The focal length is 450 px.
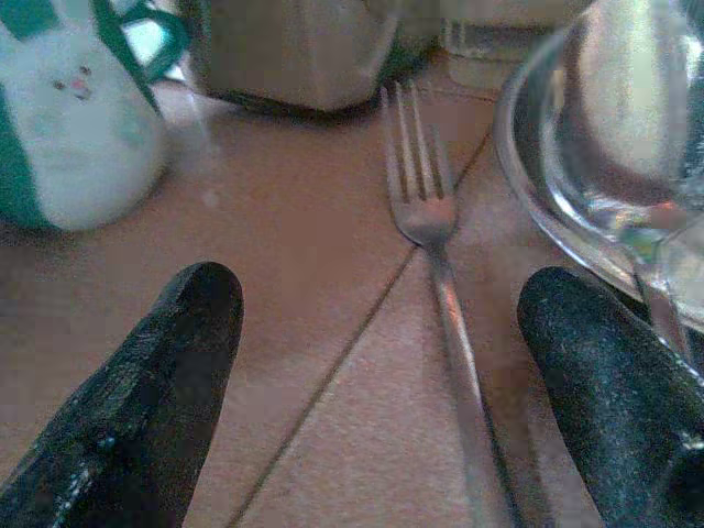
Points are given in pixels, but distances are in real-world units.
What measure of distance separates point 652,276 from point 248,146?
162 mm

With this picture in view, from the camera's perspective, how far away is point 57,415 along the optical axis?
62mm

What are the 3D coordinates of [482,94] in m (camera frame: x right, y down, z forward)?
(0.059, -0.081, 0.201)

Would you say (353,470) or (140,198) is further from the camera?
(140,198)

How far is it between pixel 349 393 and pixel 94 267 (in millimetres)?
111

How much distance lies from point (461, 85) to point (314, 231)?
0.361ft

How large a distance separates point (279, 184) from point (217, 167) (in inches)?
1.34

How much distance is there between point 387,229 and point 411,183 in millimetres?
25

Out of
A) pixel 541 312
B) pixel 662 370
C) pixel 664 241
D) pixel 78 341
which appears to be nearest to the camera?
pixel 662 370

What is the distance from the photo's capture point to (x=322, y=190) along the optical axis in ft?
0.568

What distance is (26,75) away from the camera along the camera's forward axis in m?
0.128

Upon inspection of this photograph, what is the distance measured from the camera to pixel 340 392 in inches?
4.67

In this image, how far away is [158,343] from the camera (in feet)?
0.228

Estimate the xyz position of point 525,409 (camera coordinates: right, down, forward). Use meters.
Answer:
(0.042, 0.034, 0.107)

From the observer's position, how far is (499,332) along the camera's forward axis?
4.80 inches

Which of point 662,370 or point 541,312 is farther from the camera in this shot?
point 541,312

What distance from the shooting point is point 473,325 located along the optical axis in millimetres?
125

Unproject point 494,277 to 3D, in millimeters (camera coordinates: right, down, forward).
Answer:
(43, 3, 135)

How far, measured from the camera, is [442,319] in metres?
0.128

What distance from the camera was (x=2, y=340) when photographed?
0.148m

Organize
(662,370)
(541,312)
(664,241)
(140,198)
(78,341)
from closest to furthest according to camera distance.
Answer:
(662,370)
(541,312)
(664,241)
(78,341)
(140,198)

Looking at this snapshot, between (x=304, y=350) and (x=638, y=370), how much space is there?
0.279ft
